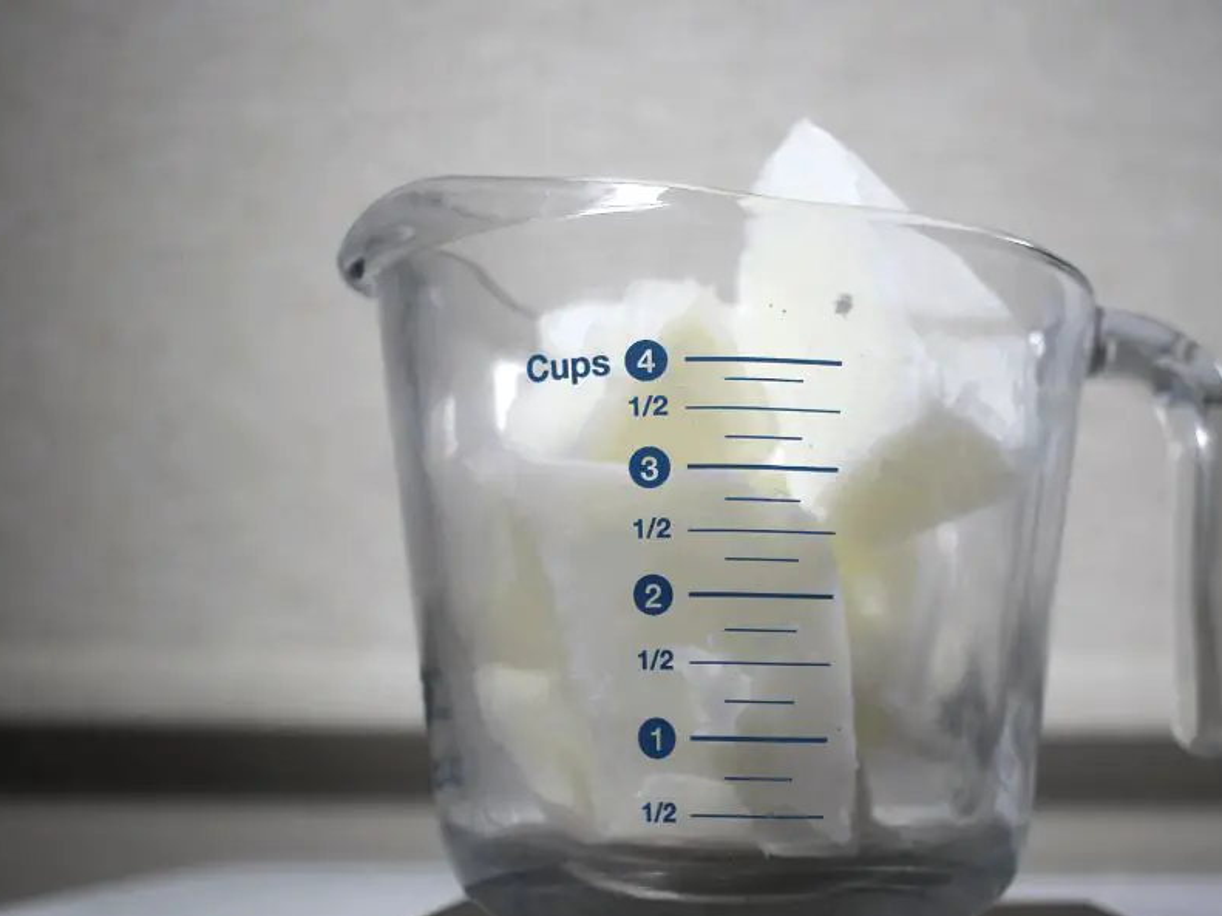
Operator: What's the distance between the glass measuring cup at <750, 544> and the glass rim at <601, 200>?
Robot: Approx. 80 mm
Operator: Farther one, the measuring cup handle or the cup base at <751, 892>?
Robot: The measuring cup handle
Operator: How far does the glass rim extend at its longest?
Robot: Approx. 159 mm
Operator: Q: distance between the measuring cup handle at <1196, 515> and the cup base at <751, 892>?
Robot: Approx. 152 mm
